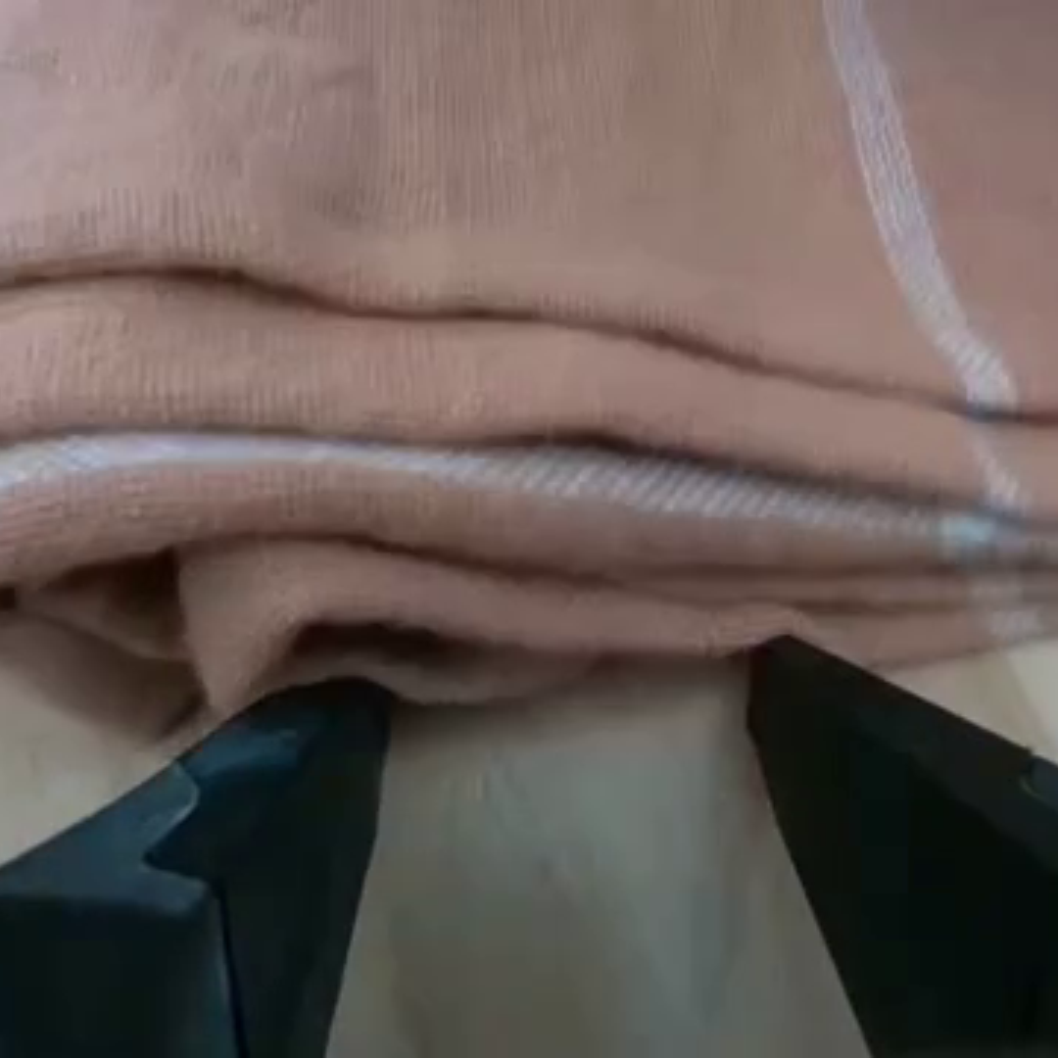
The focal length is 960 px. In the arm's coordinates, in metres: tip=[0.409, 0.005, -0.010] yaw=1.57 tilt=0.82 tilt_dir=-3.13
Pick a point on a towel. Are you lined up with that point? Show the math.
Towel: pixel (515, 354)
Spot straight below the gripper: (580, 691)
Offset right in the picture: about -0.007 m
Offset up in the picture: about 0.024 m
Picture right, in the arm's axes = (cos(yaw), sin(yaw)) = (cos(1.57), sin(1.57)) = (0.001, 1.000)
Picture up, in the arm's axes = (-sin(yaw), cos(yaw)) = (-1.000, 0.001)
Move = offset right * picture right + offset up * picture up = -0.007 * (0.001, 1.000) + 0.024 * (-1.000, 0.001) = (-0.024, -0.007) m
Target = tip + move = (0.409, 0.005) + (-0.024, -0.007) = (0.385, -0.002) m
Distance to move = sqrt((-0.024)^2 + (-0.007)^2) = 0.025 m
Lined up (within 0.02 m)? 0.025 >= 0.02, so no
